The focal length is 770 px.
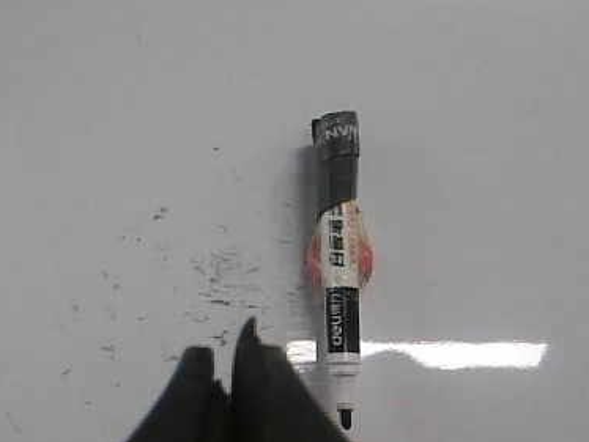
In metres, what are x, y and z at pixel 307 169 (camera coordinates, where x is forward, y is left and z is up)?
(0.374, -0.006, 0.025)

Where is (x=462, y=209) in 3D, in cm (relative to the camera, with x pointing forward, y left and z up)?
(37.5, -7.9, 0.5)

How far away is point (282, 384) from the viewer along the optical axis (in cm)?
10.5

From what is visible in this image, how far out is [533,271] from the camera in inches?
14.55

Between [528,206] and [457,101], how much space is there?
0.061 meters

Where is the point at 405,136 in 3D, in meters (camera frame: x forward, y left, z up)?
(0.382, -0.054, 0.041)

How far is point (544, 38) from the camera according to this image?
1.308ft

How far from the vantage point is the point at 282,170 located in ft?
1.225

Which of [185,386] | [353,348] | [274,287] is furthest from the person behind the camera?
[274,287]

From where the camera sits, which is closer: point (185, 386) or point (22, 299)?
point (185, 386)

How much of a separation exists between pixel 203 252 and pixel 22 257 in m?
0.085

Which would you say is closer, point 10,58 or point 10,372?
point 10,372

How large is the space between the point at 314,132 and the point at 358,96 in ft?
0.131

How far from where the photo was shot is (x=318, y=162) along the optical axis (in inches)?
13.82

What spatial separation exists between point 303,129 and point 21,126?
138 millimetres

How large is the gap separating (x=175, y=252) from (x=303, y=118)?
9.1 cm

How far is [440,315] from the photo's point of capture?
0.362 meters

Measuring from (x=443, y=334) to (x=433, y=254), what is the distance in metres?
0.038

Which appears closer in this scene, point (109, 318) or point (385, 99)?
point (109, 318)

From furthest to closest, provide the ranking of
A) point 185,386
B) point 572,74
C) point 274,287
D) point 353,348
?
1. point 572,74
2. point 274,287
3. point 353,348
4. point 185,386

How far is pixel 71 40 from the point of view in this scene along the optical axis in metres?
0.382

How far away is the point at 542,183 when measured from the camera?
0.380 metres

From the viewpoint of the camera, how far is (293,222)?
368 millimetres
